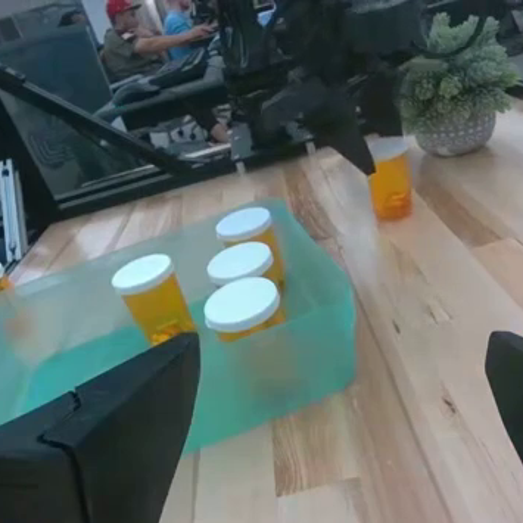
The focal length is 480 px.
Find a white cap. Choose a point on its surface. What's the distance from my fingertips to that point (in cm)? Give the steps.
Where the fingertips would meet: at (347, 349), depth ≈ 10.9 cm
White cap: at (243, 302), depth ≈ 27.1 cm
Forward = object depth − fingertip depth = 27.1 − 10.9 = 16.2 cm
Right of the fingertips ≈ -4.3 cm
Down from the fingertips ≈ 0.1 cm
Straight-line distance = √(forward² + right² + down²) = √(16.2² + (-4.3)² + 0.1²) = 16.8 cm
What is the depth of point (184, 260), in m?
0.41
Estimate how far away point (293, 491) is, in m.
0.24
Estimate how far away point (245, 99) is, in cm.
65.6
